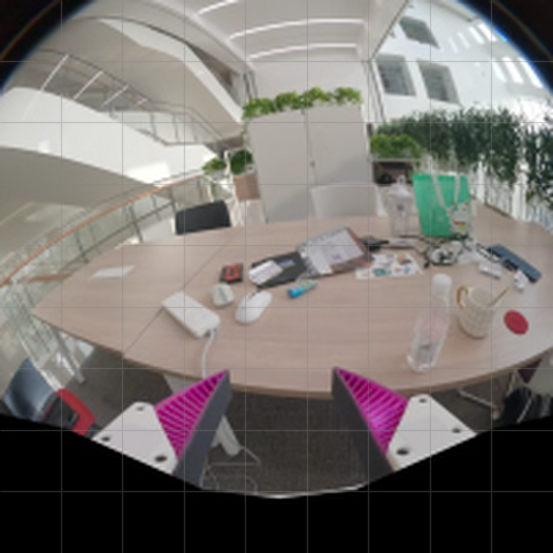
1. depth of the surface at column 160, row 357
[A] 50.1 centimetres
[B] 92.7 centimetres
[A] 50.1 centimetres
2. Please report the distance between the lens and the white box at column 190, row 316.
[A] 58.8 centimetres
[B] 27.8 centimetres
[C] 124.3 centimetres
[A] 58.8 centimetres
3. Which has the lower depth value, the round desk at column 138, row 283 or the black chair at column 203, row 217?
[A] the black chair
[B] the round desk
[B] the round desk
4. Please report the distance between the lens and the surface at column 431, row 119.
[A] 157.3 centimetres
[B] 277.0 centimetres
[B] 277.0 centimetres
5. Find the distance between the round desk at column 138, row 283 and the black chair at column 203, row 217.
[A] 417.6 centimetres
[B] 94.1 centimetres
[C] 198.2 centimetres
[B] 94.1 centimetres
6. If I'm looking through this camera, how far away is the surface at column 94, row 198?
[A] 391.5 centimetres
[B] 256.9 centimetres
[B] 256.9 centimetres
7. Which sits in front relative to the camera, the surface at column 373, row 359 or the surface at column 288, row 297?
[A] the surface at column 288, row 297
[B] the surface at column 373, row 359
[B] the surface at column 373, row 359
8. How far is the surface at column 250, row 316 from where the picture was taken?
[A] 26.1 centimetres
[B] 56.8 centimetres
[B] 56.8 centimetres
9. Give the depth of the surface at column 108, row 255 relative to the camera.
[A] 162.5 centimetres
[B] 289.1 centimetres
[A] 162.5 centimetres
